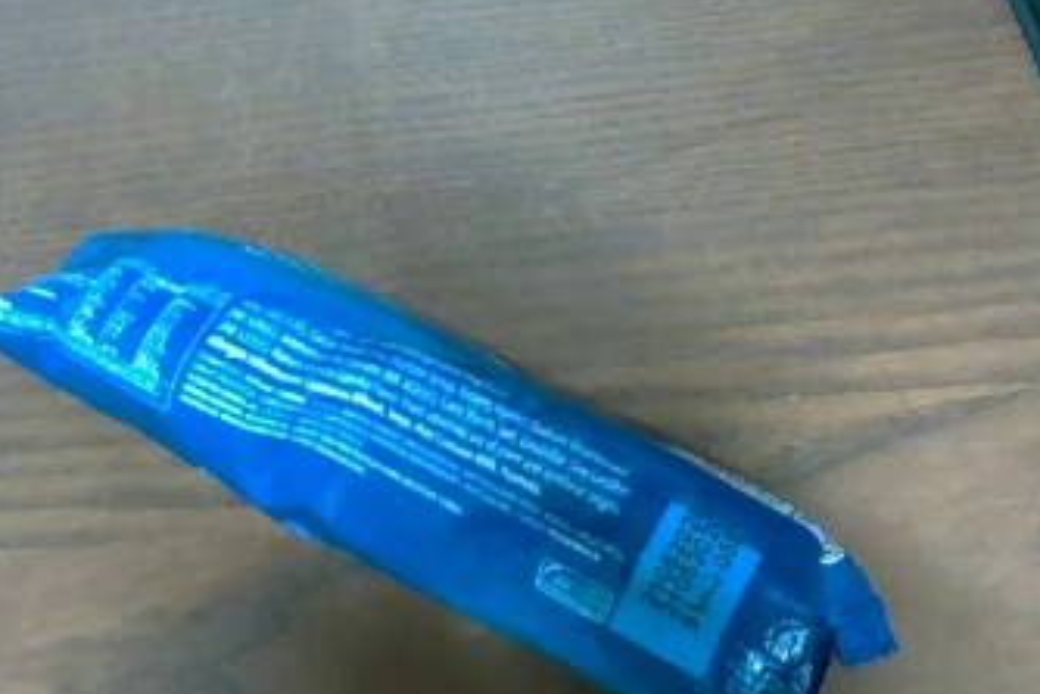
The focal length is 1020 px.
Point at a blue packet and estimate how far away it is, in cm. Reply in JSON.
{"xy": [381, 434], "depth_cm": 17.6}
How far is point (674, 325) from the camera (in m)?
0.228
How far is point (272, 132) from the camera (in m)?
0.250
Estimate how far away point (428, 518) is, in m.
0.175
